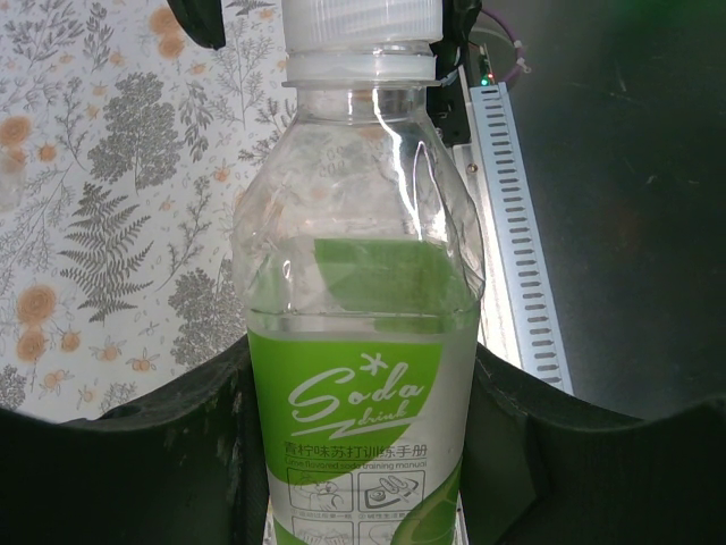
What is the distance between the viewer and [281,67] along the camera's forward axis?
1.666 feet

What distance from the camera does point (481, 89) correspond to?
0.486 meters

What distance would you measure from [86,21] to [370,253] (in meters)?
0.654

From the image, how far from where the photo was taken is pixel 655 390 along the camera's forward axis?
1.268 feet

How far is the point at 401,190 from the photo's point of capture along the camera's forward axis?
0.085m

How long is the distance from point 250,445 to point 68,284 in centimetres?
44.0

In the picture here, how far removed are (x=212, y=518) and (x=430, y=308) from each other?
55mm

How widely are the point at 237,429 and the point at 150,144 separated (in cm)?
48.0

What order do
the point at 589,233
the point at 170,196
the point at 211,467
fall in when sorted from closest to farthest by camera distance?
1. the point at 211,467
2. the point at 589,233
3. the point at 170,196

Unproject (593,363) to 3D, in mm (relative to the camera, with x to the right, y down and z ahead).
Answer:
(211, 81, 396)

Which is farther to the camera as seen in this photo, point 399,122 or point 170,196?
point 170,196

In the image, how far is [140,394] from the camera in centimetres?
40.9

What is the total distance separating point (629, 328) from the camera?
403 millimetres

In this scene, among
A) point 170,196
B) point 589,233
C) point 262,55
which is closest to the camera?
point 589,233

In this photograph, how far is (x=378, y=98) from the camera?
83 mm

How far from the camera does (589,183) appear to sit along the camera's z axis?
44.6cm

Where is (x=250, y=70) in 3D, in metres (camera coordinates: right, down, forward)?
(-0.125, -0.234, 0.510)

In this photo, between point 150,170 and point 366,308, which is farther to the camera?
point 150,170

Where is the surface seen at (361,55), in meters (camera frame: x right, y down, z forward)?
(0.000, -0.039, 0.079)

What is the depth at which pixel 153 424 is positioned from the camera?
0.200ft

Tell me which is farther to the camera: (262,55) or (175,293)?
(262,55)

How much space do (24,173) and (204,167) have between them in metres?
0.205
